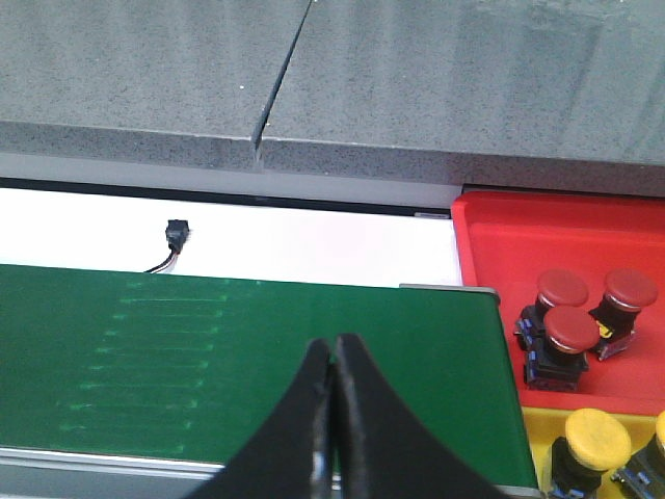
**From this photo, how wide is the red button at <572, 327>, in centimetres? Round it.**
I'd put it at 4 centimetres.

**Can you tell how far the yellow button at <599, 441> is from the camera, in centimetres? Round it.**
Approximately 31 centimetres.

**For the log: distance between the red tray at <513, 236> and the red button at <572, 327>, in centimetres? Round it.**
My estimate is 20 centimetres.

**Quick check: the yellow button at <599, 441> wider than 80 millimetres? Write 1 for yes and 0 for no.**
0

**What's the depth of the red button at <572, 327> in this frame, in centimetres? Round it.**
It's about 37 centimetres away.

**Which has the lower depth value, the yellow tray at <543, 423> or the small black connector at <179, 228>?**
I'd say the yellow tray.

